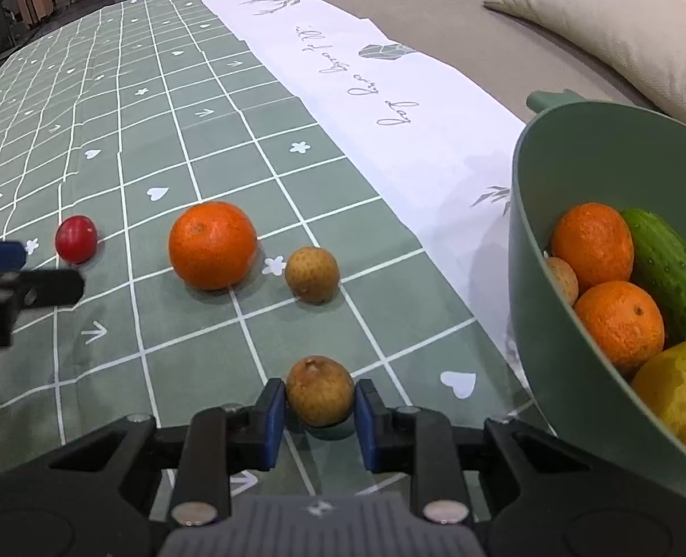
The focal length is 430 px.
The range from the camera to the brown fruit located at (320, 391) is 131mm.
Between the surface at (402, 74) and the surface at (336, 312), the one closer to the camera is the surface at (336, 312).
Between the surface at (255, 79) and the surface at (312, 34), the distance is 130mm.
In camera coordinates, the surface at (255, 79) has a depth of 355mm.
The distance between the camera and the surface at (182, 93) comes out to 347mm.
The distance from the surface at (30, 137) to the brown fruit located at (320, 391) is 407mm.
